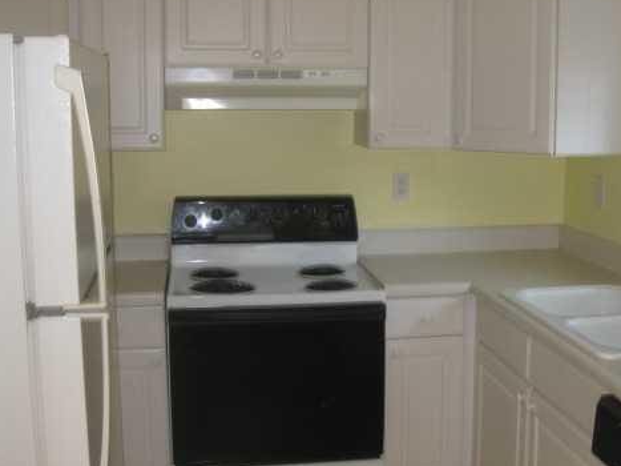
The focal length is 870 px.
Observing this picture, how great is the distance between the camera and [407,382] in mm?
3136

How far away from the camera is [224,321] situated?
293 cm

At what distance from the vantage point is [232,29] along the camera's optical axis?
3.20 meters

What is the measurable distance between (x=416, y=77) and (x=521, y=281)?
0.87 meters

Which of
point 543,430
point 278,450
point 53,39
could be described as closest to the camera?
point 53,39

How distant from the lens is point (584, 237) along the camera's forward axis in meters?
3.50

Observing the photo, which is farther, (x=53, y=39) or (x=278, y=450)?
(x=278, y=450)

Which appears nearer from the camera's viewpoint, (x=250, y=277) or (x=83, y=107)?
(x=83, y=107)

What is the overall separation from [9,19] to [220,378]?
1446mm

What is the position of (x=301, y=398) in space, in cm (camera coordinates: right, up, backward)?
(-3, -57, -299)

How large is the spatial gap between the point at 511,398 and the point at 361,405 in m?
0.54

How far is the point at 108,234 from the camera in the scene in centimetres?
260

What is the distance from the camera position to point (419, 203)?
3.68m

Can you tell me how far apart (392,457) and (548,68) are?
4.95 feet

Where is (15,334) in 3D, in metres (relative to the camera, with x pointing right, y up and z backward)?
(-0.63, -0.22, -1.89)

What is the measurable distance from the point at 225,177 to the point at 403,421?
3.98 ft

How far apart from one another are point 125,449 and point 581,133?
197 cm

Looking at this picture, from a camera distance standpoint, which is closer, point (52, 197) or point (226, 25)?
point (52, 197)

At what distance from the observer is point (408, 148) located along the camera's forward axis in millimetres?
3390

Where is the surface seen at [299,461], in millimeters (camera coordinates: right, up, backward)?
(-36, -791, -3036)

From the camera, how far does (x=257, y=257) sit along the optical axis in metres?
3.43

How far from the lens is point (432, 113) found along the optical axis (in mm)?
3332

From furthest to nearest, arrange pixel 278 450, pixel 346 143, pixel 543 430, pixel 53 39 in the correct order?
pixel 346 143 → pixel 278 450 → pixel 543 430 → pixel 53 39
